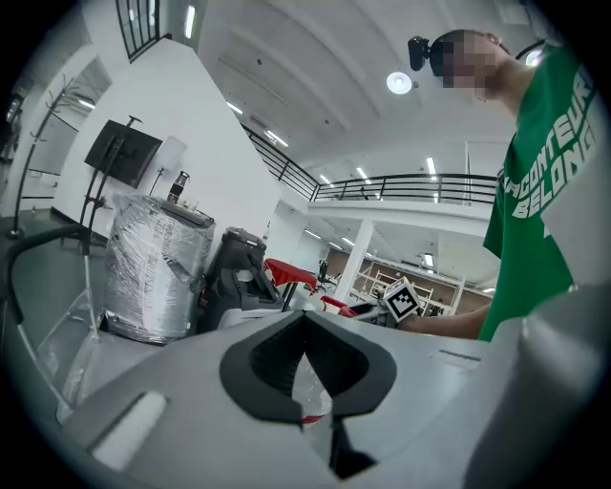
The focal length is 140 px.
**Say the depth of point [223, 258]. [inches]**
61 in.

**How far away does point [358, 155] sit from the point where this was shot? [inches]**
209 in.

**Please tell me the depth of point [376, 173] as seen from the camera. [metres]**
5.70 m.

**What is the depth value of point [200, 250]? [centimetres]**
81 cm.

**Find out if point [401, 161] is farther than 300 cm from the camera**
Yes.

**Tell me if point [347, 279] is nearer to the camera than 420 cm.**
Yes.

